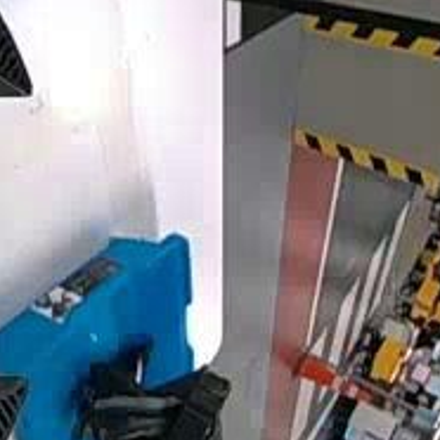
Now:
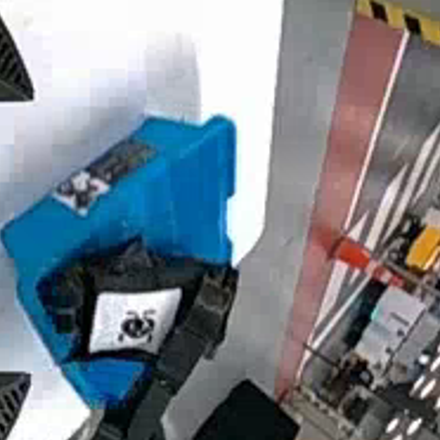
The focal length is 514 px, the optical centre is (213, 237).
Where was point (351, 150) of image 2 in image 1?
[303, 268]
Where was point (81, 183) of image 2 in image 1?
[57, 296]
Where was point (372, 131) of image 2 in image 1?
[321, 249]
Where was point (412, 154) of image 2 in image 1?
[363, 269]
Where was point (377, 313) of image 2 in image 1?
[350, 433]
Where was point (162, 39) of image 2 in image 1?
[123, 174]
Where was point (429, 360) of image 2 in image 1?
out of view
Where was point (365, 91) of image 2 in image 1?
[309, 212]
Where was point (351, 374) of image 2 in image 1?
out of view
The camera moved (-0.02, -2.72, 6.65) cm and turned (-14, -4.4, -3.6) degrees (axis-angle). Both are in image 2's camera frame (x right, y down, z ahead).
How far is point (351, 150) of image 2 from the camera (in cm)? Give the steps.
In image 1: (303, 268)
Lens distortion: small
Corrected for the turn = (303, 268) rotated by (14, 4.4, 3.6) degrees = (348, 148)
Parallax in x = 348 - 351 = -3 px, too small to triangulate
Depth: about 383.6 cm
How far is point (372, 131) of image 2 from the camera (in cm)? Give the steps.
In image 1: (321, 249)
Lens distortion: small
Corrected for the turn = (321, 249) rotated by (14, 4.4, 3.6) degrees = (369, 129)
Parallax in x = 369 - 372 = -3 px, too small to triangulate
Depth: about 402.3 cm
